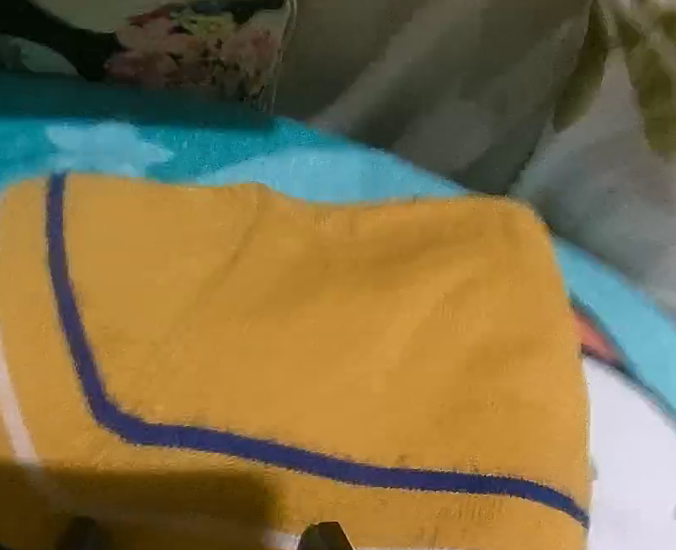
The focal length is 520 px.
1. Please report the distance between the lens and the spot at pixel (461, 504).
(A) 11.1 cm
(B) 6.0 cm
(A) 11.1 cm
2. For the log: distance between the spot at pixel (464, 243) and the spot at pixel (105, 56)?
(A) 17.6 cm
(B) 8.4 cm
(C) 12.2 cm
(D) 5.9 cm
(A) 17.6 cm
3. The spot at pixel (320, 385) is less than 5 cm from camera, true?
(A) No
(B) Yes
(A) No
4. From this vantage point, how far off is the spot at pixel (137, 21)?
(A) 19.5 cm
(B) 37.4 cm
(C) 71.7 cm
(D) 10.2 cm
(A) 19.5 cm
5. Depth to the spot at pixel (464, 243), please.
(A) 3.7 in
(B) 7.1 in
(B) 7.1 in
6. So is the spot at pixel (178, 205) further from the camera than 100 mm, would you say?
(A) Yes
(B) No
(A) Yes
